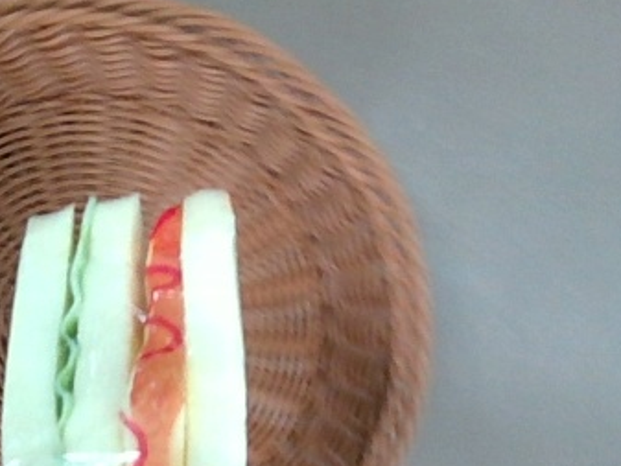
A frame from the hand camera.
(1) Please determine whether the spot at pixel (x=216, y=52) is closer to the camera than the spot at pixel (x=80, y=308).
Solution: No
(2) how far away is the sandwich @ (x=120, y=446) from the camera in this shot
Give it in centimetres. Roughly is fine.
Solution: 11cm
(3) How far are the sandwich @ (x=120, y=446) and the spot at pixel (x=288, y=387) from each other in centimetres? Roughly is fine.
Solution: 24cm
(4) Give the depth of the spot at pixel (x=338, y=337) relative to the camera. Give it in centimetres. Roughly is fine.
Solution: 34cm
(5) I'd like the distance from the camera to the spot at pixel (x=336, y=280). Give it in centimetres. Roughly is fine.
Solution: 34cm
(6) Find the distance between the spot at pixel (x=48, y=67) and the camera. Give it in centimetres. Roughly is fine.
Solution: 30cm
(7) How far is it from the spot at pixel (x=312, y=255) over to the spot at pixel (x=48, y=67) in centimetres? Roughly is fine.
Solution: 14cm
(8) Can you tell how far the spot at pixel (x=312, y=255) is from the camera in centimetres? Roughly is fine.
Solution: 34cm
